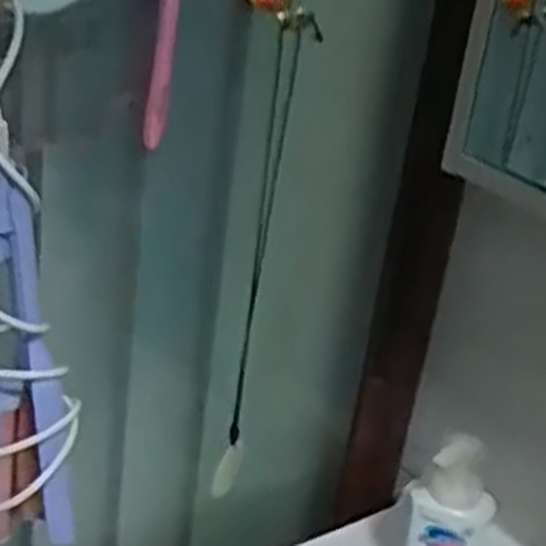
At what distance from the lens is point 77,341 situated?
0.76 metres

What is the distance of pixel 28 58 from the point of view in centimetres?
61.1

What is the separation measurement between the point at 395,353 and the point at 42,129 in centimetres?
42.7

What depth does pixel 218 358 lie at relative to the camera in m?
0.83

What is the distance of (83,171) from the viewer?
2.219ft

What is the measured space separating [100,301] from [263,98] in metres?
0.19

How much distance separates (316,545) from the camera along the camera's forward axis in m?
0.91

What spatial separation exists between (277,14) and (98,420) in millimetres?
342

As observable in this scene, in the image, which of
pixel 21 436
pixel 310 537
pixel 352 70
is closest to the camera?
pixel 21 436

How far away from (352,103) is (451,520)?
35.4 cm

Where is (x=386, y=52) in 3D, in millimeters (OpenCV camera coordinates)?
(88, -172, 803)

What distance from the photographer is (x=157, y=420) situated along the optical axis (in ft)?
2.69

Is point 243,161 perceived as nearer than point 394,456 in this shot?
Yes

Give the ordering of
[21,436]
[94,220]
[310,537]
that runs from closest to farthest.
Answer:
[21,436] → [94,220] → [310,537]

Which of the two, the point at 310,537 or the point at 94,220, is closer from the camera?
the point at 94,220

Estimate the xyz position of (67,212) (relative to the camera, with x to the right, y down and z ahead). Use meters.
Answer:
(-0.143, -0.042, 0.694)

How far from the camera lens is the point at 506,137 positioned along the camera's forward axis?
875 millimetres

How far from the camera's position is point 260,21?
0.71 meters

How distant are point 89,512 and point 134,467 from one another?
56mm

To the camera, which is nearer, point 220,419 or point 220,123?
point 220,123

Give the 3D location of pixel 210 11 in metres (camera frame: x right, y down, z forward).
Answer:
(-0.042, -0.173, 0.680)

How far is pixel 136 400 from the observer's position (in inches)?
31.41

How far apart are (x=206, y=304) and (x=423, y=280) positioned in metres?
0.23
